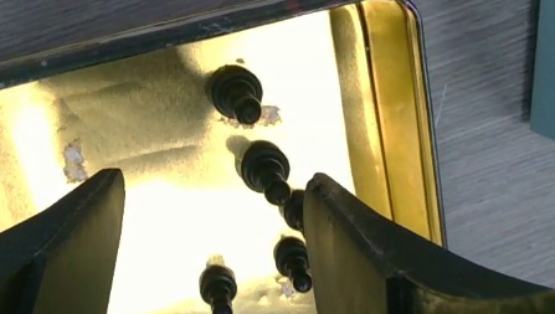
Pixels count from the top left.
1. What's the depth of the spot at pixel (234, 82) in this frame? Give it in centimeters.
Roughly 19.6cm
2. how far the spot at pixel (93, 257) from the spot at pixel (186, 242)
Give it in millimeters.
Roughly 114mm
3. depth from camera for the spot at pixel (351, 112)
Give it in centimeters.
Roughly 21.9cm
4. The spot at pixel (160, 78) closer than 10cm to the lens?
No
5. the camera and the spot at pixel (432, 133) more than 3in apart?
Yes
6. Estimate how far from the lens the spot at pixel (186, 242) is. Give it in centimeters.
Roughly 22.4cm
